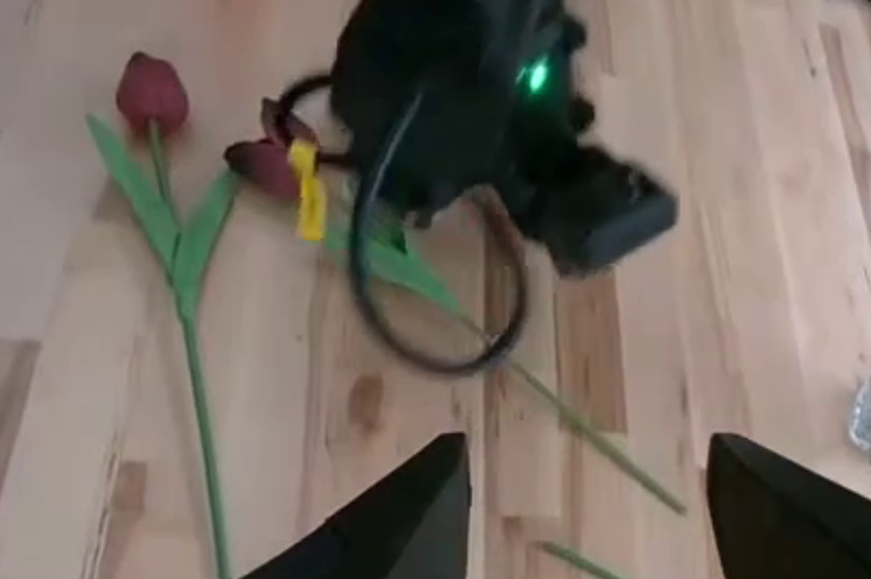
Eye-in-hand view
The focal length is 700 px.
**Should the camera pan right to bring the long leaf at 136,185 to the centre of the shot?
[1] yes
[2] no**
2

**Suppose the robot spins its wrist half a turn around the camera's viewing axis. Would the long leaf at 136,185 then appear right or left of the thin green stem at 603,575?
[1] right
[2] left**
1

**If the maroon tulip at 151,95 were moved to the other side of the thin green stem at 603,575, which way would it travel in the picture, right or left?
[1] left
[2] right**
2

**Would a small rightward step of the gripper, as seen by the wrist camera, shrink its side-to-side gap to the maroon tulip at 151,95?
[1] no
[2] yes**
1

